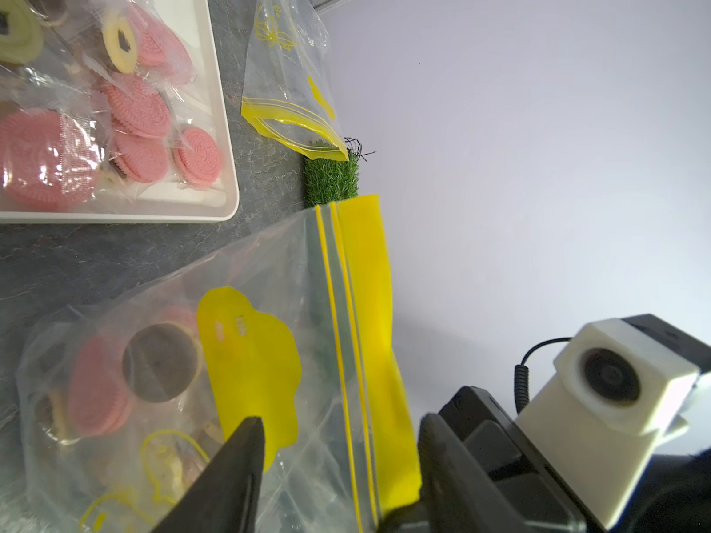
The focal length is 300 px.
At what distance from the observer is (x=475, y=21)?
22.53 inches

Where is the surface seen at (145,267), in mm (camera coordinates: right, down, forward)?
(-156, 1, 211)

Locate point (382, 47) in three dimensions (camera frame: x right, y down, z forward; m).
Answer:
(0.054, -0.423, 0.620)

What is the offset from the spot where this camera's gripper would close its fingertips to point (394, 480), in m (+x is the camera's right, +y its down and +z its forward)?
(0.018, 0.014, 0.001)

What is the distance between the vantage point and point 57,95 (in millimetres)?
136

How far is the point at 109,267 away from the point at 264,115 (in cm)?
23.3

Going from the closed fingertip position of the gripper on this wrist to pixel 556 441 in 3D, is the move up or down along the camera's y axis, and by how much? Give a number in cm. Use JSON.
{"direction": "down", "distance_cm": 2.5}

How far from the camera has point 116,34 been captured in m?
0.16

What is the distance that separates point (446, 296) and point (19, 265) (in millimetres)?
641

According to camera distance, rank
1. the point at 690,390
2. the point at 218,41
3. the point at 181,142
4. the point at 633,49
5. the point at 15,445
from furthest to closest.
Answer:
1. the point at 633,49
2. the point at 218,41
3. the point at 181,142
4. the point at 15,445
5. the point at 690,390

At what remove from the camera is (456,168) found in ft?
2.04

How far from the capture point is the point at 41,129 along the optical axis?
5.24 inches

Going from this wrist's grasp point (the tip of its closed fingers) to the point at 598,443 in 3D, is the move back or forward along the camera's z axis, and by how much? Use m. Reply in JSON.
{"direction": "forward", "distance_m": 0.030}

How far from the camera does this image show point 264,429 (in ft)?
0.33

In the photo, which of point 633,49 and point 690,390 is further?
point 633,49

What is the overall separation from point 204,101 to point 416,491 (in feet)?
1.02

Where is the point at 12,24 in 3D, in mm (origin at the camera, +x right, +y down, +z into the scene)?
(-147, -97, 116)

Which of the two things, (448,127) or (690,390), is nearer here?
(690,390)

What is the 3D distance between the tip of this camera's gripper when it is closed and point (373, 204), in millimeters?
69

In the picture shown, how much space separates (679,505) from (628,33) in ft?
2.17

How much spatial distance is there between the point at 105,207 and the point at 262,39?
0.954 ft

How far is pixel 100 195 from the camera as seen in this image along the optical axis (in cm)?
17.4

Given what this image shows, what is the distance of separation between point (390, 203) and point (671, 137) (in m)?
0.47

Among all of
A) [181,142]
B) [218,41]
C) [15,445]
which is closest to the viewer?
[15,445]

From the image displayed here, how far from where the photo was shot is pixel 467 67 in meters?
0.59

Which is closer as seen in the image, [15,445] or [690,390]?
[690,390]

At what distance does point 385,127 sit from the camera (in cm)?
64.3
